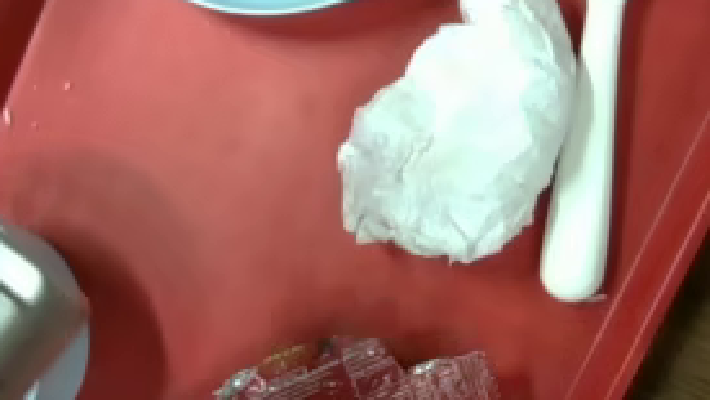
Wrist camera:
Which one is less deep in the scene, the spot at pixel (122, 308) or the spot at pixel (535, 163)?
The spot at pixel (535, 163).
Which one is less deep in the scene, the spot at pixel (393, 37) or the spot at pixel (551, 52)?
The spot at pixel (551, 52).
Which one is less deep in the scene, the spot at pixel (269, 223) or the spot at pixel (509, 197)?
The spot at pixel (509, 197).
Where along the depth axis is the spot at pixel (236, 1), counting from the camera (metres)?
Approximately 0.334 meters.
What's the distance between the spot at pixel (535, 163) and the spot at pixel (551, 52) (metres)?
Approximately 0.036 meters.
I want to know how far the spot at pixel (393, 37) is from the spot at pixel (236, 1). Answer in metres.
Approximately 0.064 meters.
